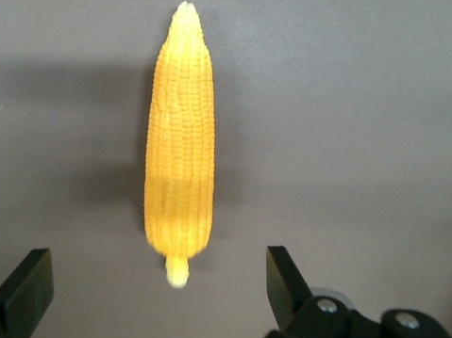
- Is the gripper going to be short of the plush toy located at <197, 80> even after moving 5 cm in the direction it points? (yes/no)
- Not in this picture
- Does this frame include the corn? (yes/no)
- Yes
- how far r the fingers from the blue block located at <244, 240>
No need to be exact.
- Can't see any blue block
